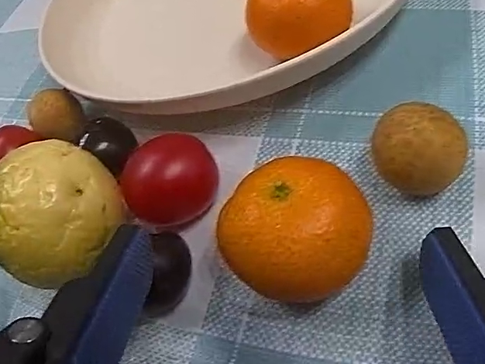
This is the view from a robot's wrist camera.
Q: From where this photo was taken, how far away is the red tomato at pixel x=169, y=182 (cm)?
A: around 13.9cm
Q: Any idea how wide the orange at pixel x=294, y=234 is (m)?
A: around 0.037m
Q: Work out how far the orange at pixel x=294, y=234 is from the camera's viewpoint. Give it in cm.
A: around 10.9cm
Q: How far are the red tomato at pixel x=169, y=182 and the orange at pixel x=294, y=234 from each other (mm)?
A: around 48mm
